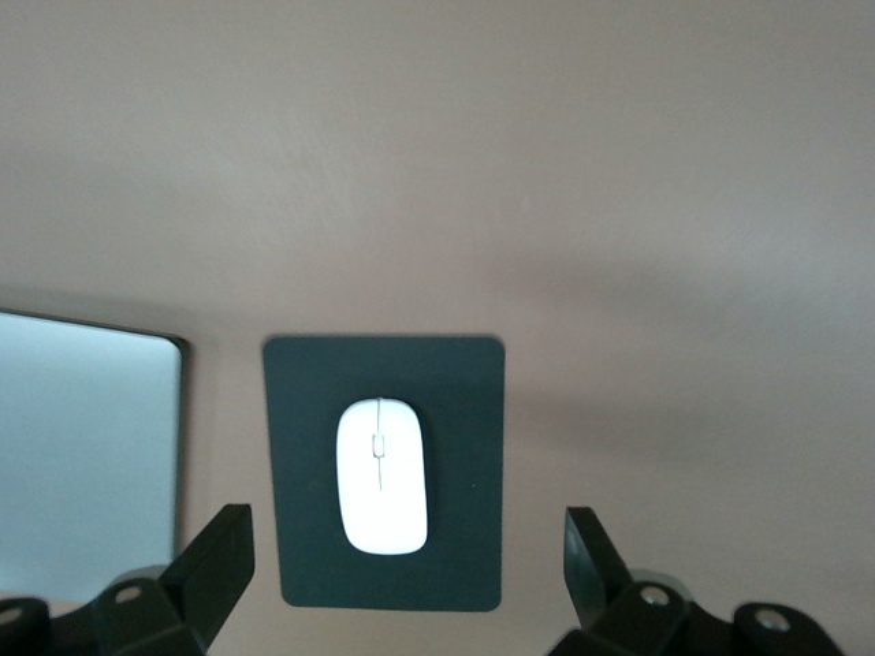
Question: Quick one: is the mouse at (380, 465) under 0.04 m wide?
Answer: No.

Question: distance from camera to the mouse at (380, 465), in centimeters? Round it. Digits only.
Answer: 35

